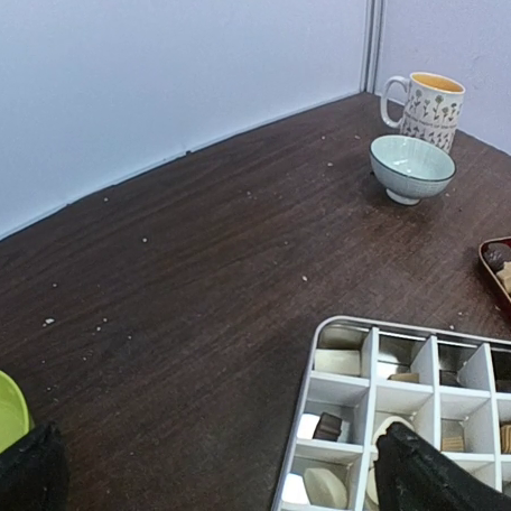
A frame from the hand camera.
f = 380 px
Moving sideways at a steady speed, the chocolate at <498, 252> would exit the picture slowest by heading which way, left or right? left
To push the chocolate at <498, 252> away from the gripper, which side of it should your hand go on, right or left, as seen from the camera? left
